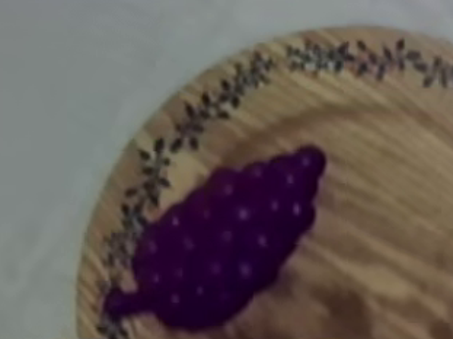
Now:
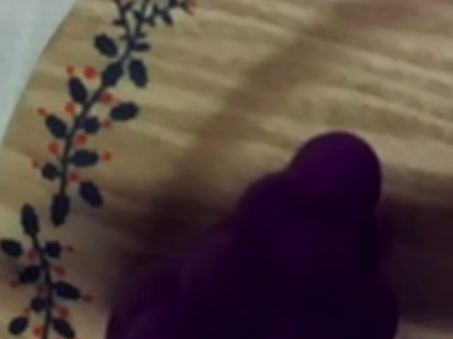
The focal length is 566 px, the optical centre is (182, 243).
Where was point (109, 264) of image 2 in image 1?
[188, 180]
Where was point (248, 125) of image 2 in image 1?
[273, 140]
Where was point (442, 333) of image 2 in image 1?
[331, 255]
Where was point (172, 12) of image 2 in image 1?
[258, 83]
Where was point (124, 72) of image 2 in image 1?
[228, 100]
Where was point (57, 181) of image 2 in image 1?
[178, 136]
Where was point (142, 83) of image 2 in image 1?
[234, 108]
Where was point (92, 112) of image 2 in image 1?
[207, 112]
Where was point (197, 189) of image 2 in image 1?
[241, 160]
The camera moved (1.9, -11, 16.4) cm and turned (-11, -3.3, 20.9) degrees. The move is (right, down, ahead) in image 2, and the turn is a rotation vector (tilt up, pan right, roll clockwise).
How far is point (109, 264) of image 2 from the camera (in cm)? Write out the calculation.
In image 1: (188, 180)
Lens distortion: small
With the camera's turn undone = (188, 180) rotated by (11, 3.3, -20.9) degrees = (177, 65)
Shift in y = 65 - 264 = -199 px
Pixels from centre = 65 - 243 = -178 px
Depth = (focal length · move down - pixels from centre · move ahead) / shift = (566 · (-11) - (-178) · 16.4) / (-199) = (-6226 - (-2919.2)) / (-199) = -3306.8 / (-199) = 16.6 cm
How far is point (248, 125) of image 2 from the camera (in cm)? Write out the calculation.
In image 1: (273, 140)
Lens distortion: small
With the camera's turn undone = (273, 140) rotated by (11, 3.3, -20.9) degrees = (246, -11)
Shift in y = -11 - 125 = -136 px
Pixels from centre = -11 - 243 = -254 px
Depth = (focal length · move down - pixels from centre · move ahead) / shift = (566 · (-11) - (-254) · 16.4) / (-136) = (-6226 - (-4165.6)) / (-136) = -2060.4 / (-136) = 15.2 cm
